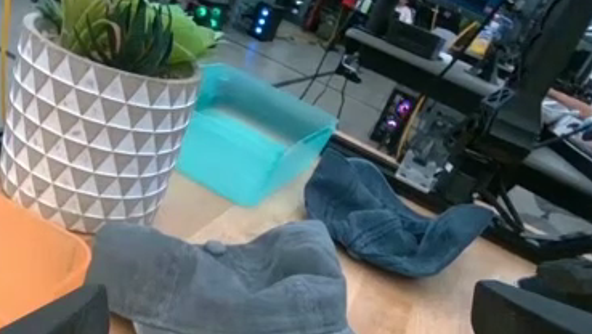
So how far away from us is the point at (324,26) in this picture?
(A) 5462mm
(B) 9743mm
A
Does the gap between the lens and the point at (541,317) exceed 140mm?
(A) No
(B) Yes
A
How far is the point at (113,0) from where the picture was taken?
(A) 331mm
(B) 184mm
A
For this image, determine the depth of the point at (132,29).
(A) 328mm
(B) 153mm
A
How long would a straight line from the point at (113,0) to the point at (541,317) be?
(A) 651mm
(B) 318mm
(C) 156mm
B
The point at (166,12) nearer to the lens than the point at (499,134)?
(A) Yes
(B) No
A
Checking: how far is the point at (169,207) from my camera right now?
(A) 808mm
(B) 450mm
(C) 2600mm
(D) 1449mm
B
